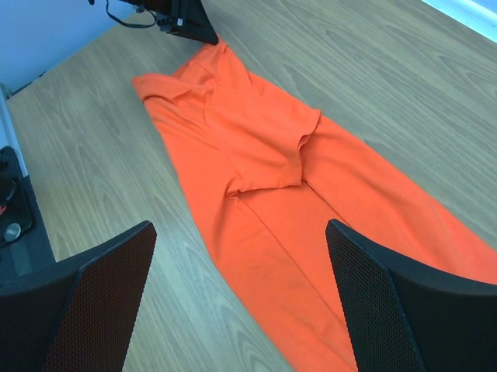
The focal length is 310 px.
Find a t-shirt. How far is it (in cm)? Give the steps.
Position in the image: (264, 155)
Endpoints: (212, 258), (365, 144)
Apparent size = √((365 - 212)² + (258 - 144)²) = 191 px
Physical size ≈ 25.2 cm
Depth = focal length · physical size / apparent size = 310 · 25.2 / 191 = 40.9 cm
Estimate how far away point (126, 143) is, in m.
0.512
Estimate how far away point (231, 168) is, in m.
0.432
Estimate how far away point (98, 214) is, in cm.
47.2
